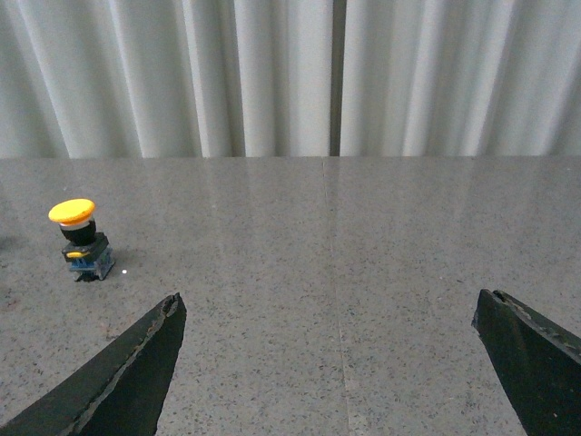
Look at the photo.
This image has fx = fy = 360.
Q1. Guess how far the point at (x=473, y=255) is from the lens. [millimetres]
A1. Approximately 395 mm

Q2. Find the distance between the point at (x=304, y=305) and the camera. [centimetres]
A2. Approximately 33.2 cm

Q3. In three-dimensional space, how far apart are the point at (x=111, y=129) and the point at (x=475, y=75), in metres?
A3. Approximately 0.674 m

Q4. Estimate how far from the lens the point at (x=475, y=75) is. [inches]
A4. Approximately 24.2 in

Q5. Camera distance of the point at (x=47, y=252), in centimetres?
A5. Approximately 41.0 cm

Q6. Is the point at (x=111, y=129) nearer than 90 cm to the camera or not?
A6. Yes

